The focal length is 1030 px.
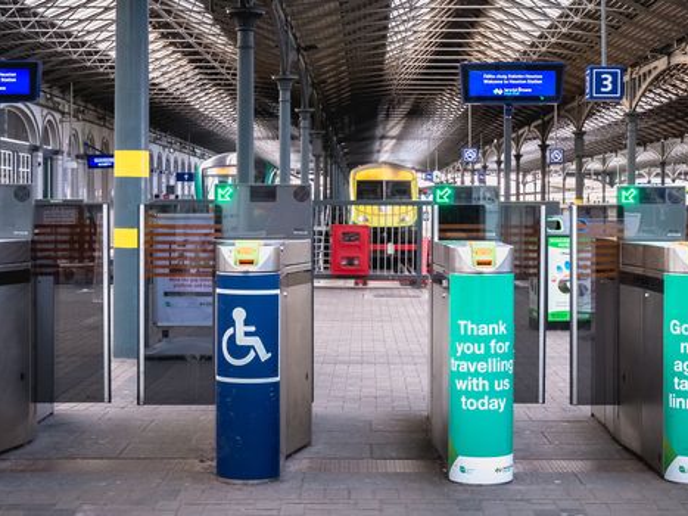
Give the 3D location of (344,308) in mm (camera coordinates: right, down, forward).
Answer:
(0, 822, 16595)

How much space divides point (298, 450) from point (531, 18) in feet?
87.6

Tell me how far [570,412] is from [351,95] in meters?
41.0

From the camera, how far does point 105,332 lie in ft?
23.3

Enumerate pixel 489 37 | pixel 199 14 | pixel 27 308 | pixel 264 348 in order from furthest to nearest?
pixel 489 37
pixel 199 14
pixel 27 308
pixel 264 348

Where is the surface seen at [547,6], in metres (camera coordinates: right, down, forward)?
(5.81, -7.18, 29.28)

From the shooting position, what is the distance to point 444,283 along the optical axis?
6161mm

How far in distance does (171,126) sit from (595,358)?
178 feet

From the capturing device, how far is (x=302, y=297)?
21.5ft

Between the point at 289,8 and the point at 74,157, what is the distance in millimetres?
20750

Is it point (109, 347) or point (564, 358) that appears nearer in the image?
point (109, 347)

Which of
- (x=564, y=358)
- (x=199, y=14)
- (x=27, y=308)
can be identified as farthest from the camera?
(x=199, y=14)

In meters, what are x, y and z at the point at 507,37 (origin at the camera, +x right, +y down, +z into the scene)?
(5.44, -7.32, 34.06)

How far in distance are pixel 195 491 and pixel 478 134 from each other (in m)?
62.9

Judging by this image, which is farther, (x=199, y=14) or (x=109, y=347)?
(x=199, y=14)

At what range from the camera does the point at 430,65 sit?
41.6 metres

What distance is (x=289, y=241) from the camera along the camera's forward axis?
6371mm

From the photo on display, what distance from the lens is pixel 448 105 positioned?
53534 millimetres

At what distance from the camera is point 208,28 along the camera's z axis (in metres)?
31.2

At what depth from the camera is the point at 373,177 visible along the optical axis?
3321 cm

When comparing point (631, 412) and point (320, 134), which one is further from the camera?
point (320, 134)

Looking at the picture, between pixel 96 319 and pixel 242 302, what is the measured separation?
8888 mm

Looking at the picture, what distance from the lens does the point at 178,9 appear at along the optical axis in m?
29.0
